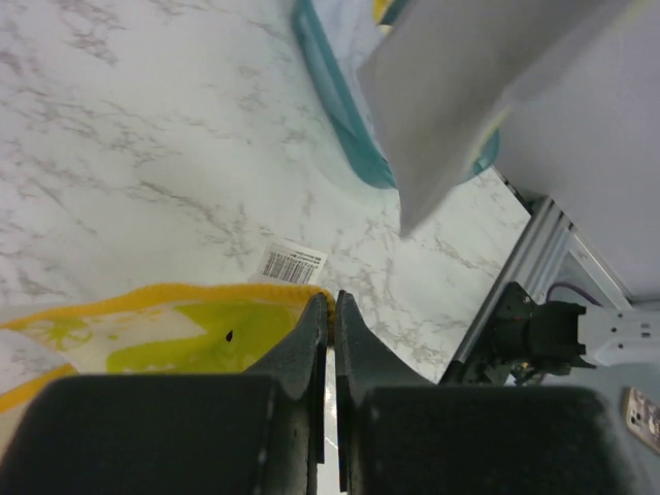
* **shallower of point (603, 356) and point (24, 366):** point (24, 366)
* **point (199, 194) camera range (millimeters):** 465
* **point (533, 320) camera range (millimeters):** 521
* **farther from viewpoint point (584, 385) vs point (205, 72):** point (584, 385)
